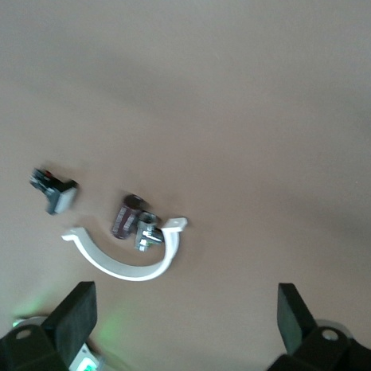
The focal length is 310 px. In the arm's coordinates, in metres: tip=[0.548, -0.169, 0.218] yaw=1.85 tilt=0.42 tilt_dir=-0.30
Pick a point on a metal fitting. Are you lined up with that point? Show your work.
Metal fitting: at (147, 233)
Going straight down, the gripper lands at: (241, 157)
Offset right in the image ≈ -0.126 m
Offset up in the image ≈ -0.115 m
Image right, in the arm's axes = (cos(yaw), sin(yaw)) = (cos(1.85), sin(1.85)) = (-0.276, 0.961)
Image up, in the arm's axes = (-sin(yaw), cos(yaw)) = (-0.961, -0.276)
Move = offset right × image right + offset up × image up = -0.126 × (-0.276, 0.961) + (-0.115) × (-0.961, -0.276) = (0.145, -0.089) m
Goal = tip + move = (0.548, -0.169) + (0.145, -0.089) = (0.693, -0.258) m
Length of the move = √(0.145² + (-0.089)²) = 0.170 m
Lined up (within 0.02 m)? 0.170 ≥ 0.02, so no
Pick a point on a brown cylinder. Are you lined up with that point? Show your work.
Brown cylinder: at (129, 215)
Going straight down, the gripper lands at: (241, 157)
Offset right in the image ≈ -0.145 m
Offset up in the image ≈ -0.083 m
Image right, in the arm's axes = (cos(yaw), sin(yaw)) = (cos(1.85), sin(1.85)) = (-0.276, 0.961)
Image up, in the arm's axes = (-sin(yaw), cos(yaw)) = (-0.961, -0.276)
Move = offset right × image right + offset up × image up = -0.145 × (-0.276, 0.961) + (-0.083) × (-0.961, -0.276) = (0.120, -0.116) m
Goal = tip + move = (0.548, -0.169) + (0.120, -0.116) = (0.668, -0.285) m
Length of the move = √(0.120² + (-0.116)²) = 0.167 m
Lined up (within 0.02 m)? 0.167 ≥ 0.02, so no
